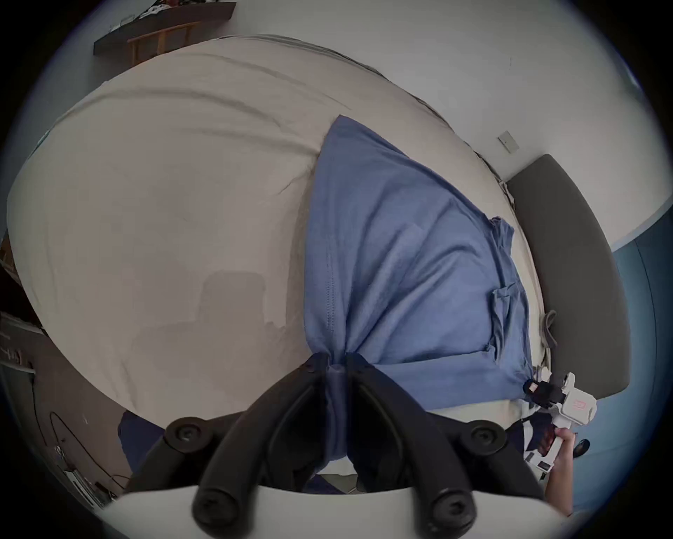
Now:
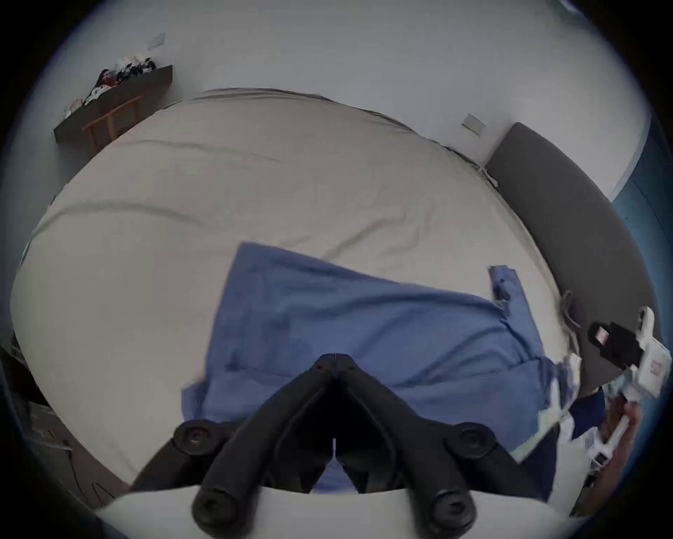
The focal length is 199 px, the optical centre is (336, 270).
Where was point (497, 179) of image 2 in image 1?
[514, 197]
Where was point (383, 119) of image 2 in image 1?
[428, 109]
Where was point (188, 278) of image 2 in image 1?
[262, 159]
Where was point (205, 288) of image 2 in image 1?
[279, 171]
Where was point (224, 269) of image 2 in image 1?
[300, 162]
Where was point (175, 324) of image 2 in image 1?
[239, 191]
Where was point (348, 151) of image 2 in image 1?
[401, 121]
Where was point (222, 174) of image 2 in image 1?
[297, 97]
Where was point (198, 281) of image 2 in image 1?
[272, 163]
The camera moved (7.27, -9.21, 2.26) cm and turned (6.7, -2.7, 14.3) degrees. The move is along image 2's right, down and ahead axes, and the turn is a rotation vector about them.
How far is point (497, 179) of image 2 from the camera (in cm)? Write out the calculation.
Same point in image 1: (514, 197)
Lens distortion: too large to triangulate
Depth ~ 94.7 cm
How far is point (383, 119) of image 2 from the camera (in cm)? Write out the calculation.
Same point in image 1: (428, 109)
Lens distortion: too large to triangulate
Depth ~ 87.1 cm
